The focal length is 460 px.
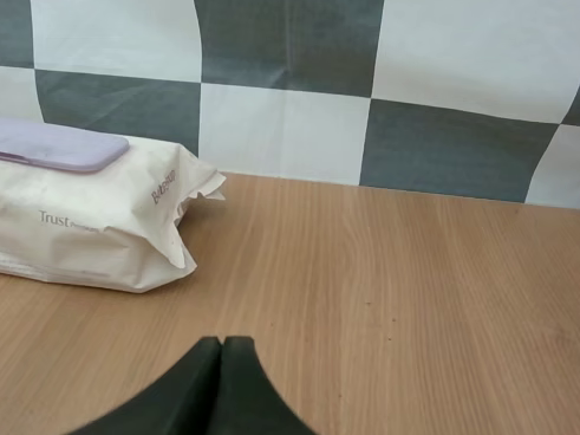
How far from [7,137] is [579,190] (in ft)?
1.53

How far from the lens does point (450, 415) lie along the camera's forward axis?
234 mm

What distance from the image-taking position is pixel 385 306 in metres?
0.30

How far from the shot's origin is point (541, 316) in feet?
1.00

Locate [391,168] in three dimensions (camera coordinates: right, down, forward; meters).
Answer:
(0.095, -0.046, 0.432)

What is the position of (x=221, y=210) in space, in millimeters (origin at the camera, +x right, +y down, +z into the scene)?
(-58, -5, 390)

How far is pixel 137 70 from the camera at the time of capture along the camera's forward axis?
41.8 centimetres

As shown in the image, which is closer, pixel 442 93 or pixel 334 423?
pixel 334 423

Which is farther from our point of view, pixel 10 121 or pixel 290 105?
pixel 290 105

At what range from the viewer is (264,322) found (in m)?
0.28

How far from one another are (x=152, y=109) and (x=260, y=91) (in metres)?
0.10

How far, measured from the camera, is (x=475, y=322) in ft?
0.97

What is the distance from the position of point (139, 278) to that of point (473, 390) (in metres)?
0.21

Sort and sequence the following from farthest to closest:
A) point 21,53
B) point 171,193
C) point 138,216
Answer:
point 21,53 → point 171,193 → point 138,216

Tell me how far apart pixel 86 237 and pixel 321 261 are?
16.3 cm

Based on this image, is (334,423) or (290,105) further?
(290,105)

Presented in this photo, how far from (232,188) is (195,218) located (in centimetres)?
5.9

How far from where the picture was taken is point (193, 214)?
382mm

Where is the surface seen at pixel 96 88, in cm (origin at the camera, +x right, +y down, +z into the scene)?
(-18.2, -12.1, 42.6)

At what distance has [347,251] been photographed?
1.154 ft

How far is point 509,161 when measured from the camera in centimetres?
41.4

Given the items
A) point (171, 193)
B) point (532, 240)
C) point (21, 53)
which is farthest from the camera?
point (21, 53)

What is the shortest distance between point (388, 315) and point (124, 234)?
17.1 cm
